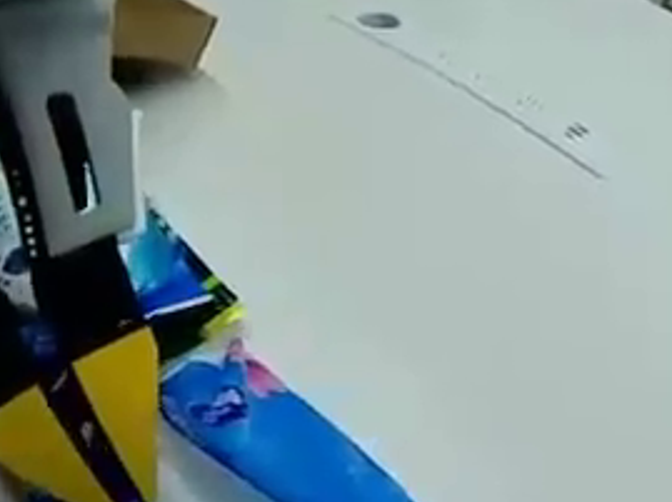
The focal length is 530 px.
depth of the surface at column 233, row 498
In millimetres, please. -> 131 millimetres
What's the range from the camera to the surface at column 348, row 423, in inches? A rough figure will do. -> 8 inches
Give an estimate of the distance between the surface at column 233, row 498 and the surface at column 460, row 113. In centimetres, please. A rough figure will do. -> 30 centimetres
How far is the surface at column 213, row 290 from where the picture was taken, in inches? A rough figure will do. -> 9 inches
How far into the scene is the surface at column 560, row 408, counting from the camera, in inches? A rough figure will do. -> 8 inches
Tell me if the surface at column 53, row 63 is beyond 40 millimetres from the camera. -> Yes
